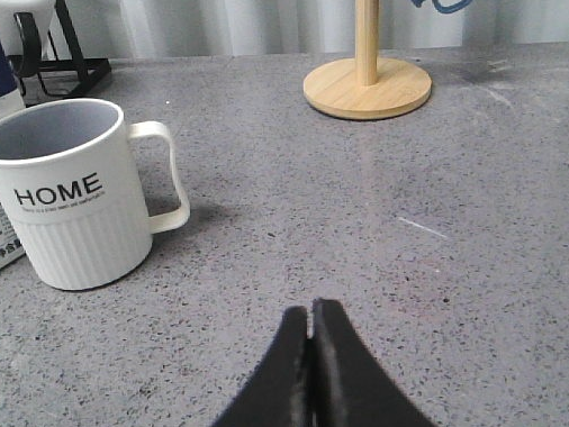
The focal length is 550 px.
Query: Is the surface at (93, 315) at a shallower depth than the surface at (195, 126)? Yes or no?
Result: Yes
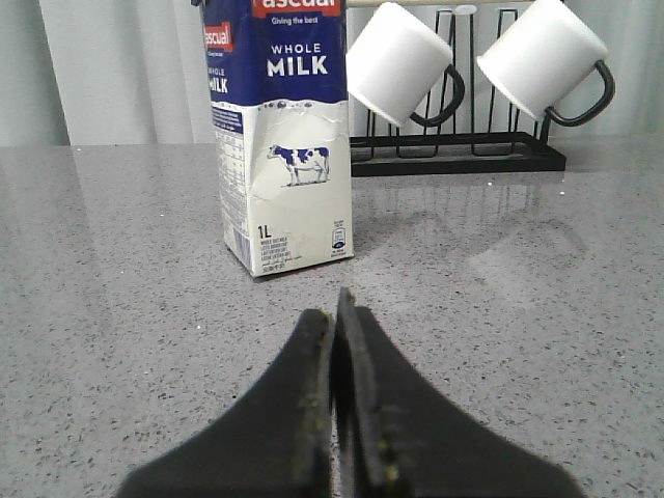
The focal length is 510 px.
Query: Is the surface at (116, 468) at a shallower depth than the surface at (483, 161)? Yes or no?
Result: Yes
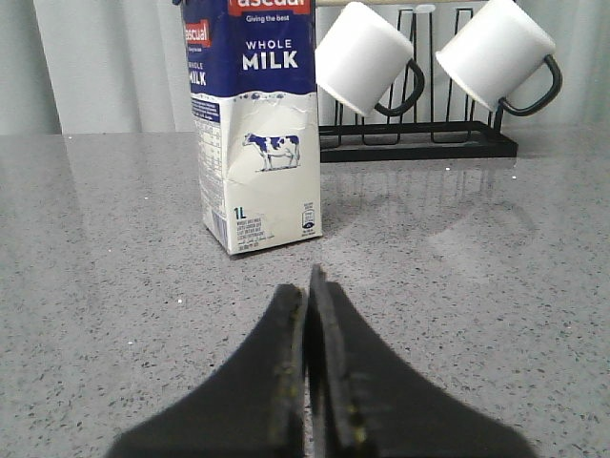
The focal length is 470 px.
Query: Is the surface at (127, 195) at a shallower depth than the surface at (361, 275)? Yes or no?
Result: No
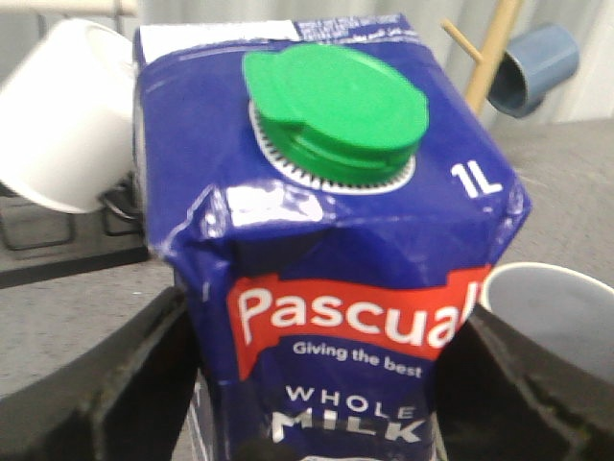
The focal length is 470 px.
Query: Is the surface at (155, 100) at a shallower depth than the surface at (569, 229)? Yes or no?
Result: Yes
